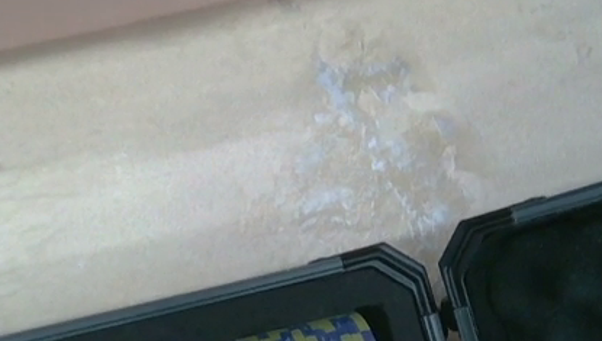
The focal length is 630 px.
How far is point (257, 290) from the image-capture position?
0.197m

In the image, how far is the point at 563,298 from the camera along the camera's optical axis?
20.1 cm

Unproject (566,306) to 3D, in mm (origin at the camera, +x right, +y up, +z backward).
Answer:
(84, -43, -200)

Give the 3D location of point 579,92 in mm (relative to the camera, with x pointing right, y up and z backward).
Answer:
(129, 36, -299)

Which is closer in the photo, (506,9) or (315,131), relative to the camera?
(315,131)

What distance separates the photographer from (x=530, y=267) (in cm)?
20.6

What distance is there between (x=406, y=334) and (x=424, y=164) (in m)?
0.093

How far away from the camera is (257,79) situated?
0.273 meters

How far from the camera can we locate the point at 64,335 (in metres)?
0.183

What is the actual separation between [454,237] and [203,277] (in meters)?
0.099

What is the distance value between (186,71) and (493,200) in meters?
0.143

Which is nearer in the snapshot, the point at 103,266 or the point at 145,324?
the point at 145,324

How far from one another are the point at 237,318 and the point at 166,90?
0.368 feet

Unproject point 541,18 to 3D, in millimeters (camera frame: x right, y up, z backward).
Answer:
(114, 72, -307)

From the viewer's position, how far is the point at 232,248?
25.1cm

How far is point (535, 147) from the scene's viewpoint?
0.287 metres

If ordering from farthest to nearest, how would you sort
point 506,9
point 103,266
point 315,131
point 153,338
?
point 506,9, point 315,131, point 103,266, point 153,338

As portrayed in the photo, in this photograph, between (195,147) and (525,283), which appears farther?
(195,147)

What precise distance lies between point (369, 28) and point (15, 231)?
0.173 meters

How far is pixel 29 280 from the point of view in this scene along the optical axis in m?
0.234

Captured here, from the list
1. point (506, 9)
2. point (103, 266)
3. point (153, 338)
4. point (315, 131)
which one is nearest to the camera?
point (153, 338)

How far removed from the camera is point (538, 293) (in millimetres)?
205
